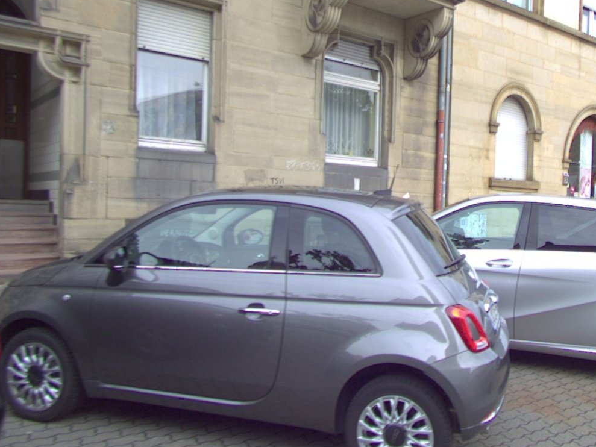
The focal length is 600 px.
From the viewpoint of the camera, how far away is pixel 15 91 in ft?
33.6

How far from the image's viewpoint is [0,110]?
10.2 m

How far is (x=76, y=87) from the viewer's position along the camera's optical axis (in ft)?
26.6

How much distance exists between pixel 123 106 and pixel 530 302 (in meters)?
5.83

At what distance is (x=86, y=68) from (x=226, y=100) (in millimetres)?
1951

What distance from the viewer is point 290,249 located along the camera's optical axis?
3425 millimetres

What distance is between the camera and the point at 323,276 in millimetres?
3286

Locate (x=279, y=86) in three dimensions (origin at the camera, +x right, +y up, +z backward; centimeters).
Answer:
(-28, 208, -958)

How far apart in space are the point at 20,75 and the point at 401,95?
6413 millimetres

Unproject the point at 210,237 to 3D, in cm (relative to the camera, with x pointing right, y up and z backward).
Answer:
(-69, -11, -496)

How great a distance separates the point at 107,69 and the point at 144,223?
5.05m

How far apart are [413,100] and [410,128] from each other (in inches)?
20.3

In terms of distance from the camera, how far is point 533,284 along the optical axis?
5.08 metres

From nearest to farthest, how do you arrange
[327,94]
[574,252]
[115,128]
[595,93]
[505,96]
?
[574,252], [115,128], [327,94], [505,96], [595,93]

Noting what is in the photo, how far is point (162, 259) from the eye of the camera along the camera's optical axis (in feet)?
13.3

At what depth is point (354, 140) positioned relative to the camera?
11444 mm

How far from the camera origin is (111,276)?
372 cm

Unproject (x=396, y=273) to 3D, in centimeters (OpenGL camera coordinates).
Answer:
(53, -26, -318)

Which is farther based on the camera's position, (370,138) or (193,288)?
(370,138)

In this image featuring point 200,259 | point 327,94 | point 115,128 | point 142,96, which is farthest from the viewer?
point 327,94

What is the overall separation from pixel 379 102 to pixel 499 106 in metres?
3.31

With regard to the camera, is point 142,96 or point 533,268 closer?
point 533,268
